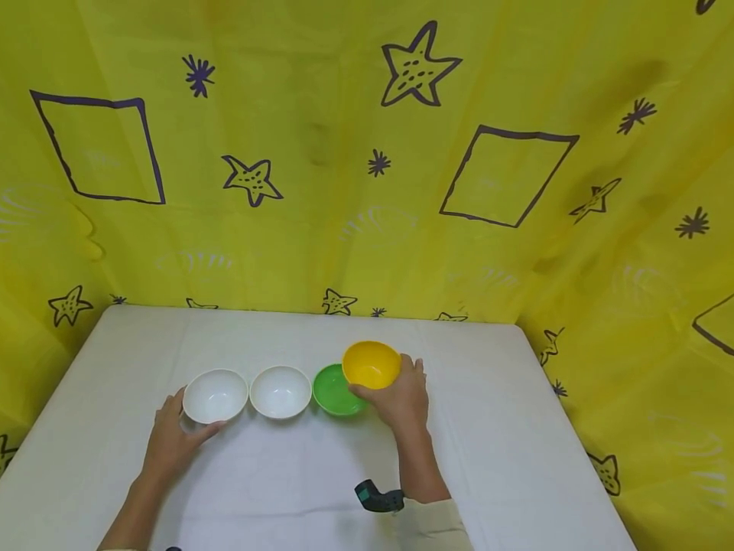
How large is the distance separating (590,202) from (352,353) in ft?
1.691

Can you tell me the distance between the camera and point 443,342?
2.830ft

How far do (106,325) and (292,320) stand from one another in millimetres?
406

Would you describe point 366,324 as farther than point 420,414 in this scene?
Yes

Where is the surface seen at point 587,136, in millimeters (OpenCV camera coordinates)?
(316, -223, 556)

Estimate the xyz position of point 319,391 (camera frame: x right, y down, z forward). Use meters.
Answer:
(-0.092, 0.249, 0.689)

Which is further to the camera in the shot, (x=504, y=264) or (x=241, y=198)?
(x=504, y=264)

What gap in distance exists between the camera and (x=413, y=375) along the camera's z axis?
1.940 feet

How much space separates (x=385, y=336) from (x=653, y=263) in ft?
1.643

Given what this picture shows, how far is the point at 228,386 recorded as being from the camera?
62.6cm

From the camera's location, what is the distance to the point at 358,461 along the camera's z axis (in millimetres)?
630

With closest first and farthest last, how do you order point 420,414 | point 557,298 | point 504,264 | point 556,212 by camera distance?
point 420,414 < point 556,212 < point 504,264 < point 557,298

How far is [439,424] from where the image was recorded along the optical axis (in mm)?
699

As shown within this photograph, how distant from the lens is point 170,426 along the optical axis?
1.771 feet

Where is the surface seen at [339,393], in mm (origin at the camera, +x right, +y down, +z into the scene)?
(-55, 255, 702)

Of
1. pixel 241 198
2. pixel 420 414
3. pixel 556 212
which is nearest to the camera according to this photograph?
pixel 420 414

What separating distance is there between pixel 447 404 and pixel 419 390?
0.695 ft

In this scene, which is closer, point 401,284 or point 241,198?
point 241,198

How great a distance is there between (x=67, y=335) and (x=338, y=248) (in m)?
0.594

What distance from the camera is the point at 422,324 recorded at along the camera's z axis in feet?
2.899

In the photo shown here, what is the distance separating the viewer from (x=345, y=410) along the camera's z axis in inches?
27.53

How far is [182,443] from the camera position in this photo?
0.524 m

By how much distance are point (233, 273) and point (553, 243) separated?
0.640m
